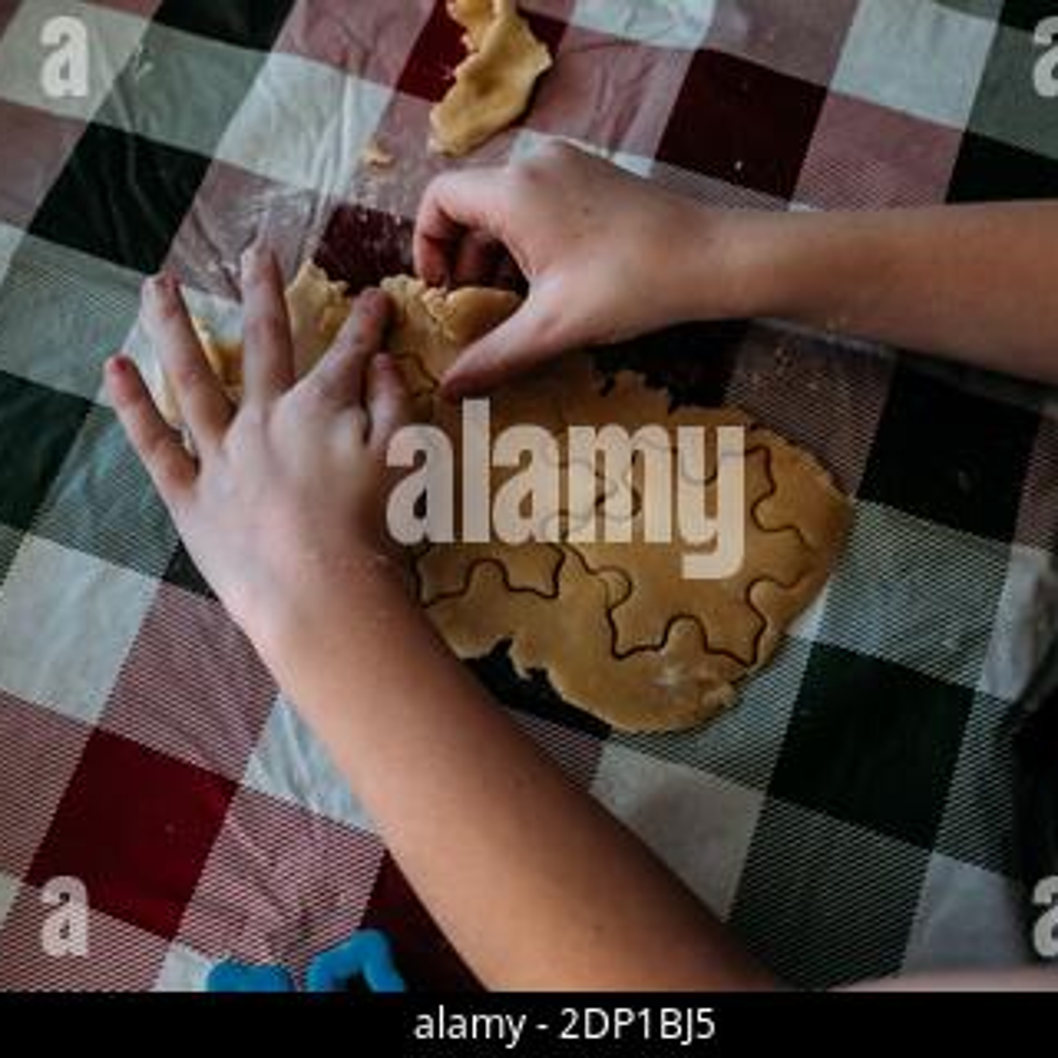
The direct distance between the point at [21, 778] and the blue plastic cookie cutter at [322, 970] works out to 14.4 cm.
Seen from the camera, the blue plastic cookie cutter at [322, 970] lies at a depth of 77.2 cm.
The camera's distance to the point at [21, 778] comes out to 80.9 cm.
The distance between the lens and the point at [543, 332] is 82.8 cm.
